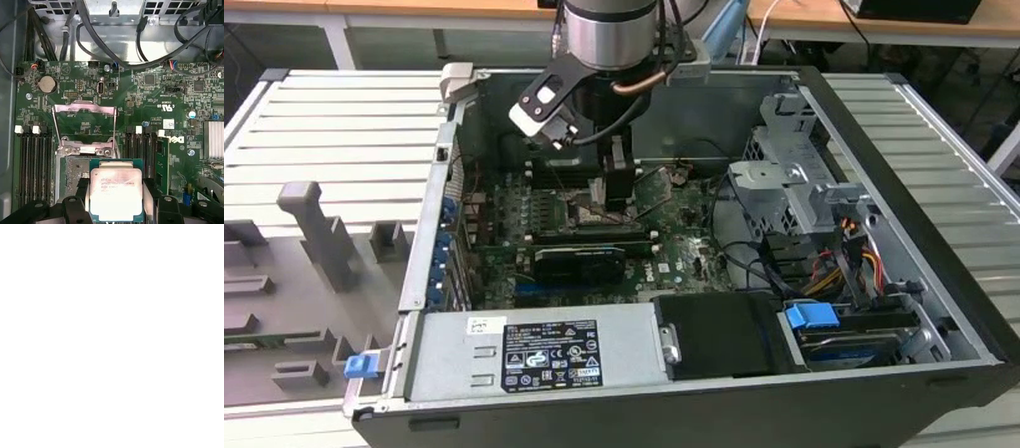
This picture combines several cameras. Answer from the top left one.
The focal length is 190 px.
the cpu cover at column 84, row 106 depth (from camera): 21.7 centimeters
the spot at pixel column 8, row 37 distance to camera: 20.8 centimeters
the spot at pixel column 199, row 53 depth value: 23.7 centimeters
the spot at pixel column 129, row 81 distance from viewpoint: 22.4 centimeters
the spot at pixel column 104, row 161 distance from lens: 15.7 centimeters
